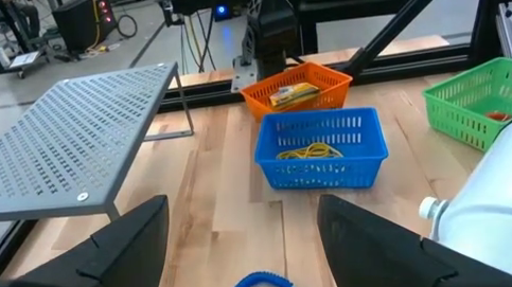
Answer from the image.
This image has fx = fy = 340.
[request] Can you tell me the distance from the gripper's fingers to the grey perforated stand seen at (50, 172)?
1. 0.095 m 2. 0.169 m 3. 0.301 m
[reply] 3. 0.301 m
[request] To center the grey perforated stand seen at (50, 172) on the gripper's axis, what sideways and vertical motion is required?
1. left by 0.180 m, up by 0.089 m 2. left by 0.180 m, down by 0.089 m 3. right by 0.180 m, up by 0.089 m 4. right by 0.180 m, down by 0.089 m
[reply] 2. left by 0.180 m, down by 0.089 m
